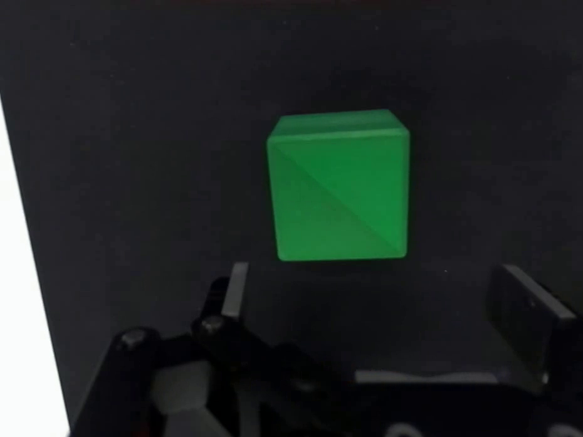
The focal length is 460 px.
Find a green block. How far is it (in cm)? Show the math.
Location: (340, 194)
Edges: (270, 188), (408, 183)
Size in pixels = √((408 - 270)² + (188 - 183)²) = 138 px
Physical size ≈ 5.0 cm
Distance from the camera = focal length × physical size / size in pixels = 460 × 5.0 / 138 = 16.7 cm
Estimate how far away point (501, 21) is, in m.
0.19
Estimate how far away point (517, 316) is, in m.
0.15
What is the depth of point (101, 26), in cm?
20.7
